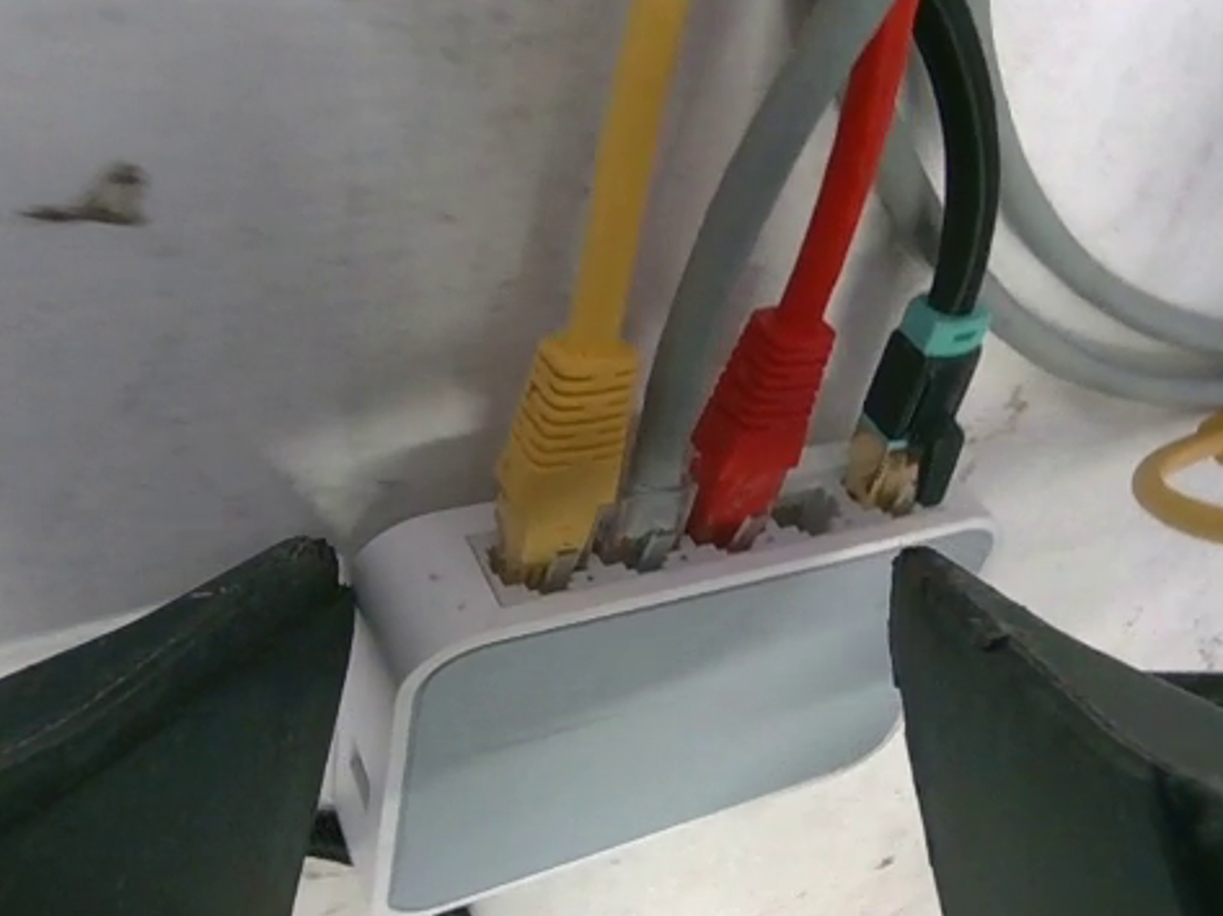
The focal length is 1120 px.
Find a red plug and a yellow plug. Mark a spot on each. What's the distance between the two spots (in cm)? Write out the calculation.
Red plug: at (751, 433), depth ≈ 15.0 cm
Yellow plug: at (562, 459), depth ≈ 13.5 cm
Gap in the image plane ≈ 2.4 cm
Depth gap = 15.0 − 13.5 = 1.5 cm
Straight-line distance = √(gap in the image plane² + depth gap²) = √(2.4² + 1.5²) = 2.8 cm
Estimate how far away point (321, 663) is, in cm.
13.8
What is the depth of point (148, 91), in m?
0.106
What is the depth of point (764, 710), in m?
0.182
